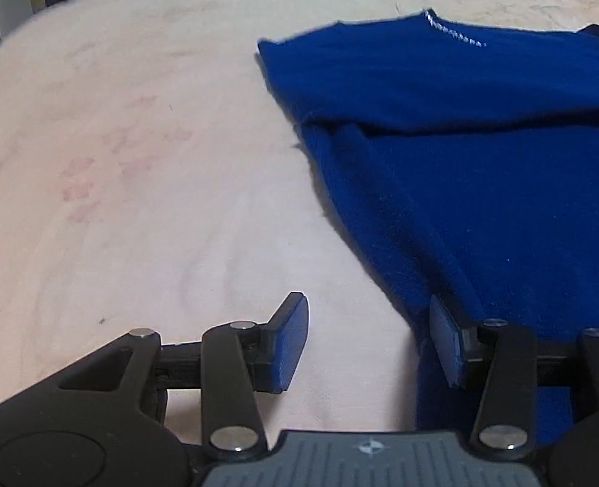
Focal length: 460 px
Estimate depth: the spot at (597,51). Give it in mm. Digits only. 322
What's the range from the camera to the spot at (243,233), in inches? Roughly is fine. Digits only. 8
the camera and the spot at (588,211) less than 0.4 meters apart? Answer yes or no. yes
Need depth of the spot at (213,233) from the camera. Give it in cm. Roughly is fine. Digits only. 20
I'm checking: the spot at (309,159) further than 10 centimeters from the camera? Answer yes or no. yes
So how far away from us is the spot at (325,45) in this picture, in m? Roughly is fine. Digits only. 0.34
